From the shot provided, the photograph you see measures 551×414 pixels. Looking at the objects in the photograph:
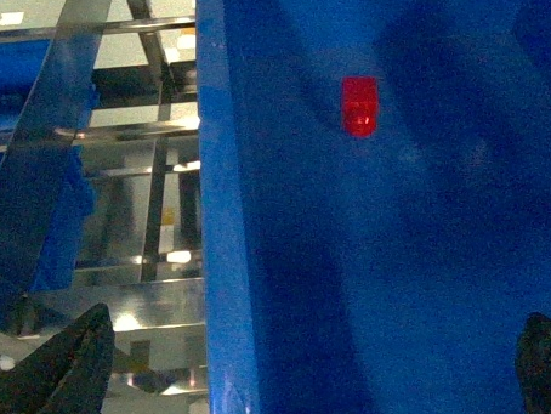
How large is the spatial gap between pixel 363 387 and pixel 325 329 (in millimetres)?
48

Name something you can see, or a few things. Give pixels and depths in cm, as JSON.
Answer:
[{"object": "red block", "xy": [358, 106], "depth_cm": 45.5}]

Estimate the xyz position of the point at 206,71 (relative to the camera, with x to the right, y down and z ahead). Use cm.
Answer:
(-3.8, -7.5, 26.9)

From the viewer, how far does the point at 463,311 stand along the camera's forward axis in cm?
35.8

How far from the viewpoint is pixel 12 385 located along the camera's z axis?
73mm

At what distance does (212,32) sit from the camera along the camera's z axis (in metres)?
0.292

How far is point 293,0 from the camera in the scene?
19.77 inches

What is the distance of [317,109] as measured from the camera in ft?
1.615

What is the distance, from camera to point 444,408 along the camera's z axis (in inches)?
12.50

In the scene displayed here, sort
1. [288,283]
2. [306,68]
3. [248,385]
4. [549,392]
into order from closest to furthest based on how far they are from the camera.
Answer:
[549,392] → [248,385] → [288,283] → [306,68]

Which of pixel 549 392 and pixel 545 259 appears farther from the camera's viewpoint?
pixel 545 259

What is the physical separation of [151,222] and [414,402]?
0.692 meters

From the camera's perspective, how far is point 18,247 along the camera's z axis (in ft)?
1.306

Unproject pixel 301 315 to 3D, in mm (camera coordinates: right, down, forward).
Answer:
(19, 80, 358)

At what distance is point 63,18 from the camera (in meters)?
0.577

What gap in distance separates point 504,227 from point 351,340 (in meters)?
0.167

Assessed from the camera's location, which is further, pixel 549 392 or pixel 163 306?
pixel 163 306

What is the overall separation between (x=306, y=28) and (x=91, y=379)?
1.641 feet
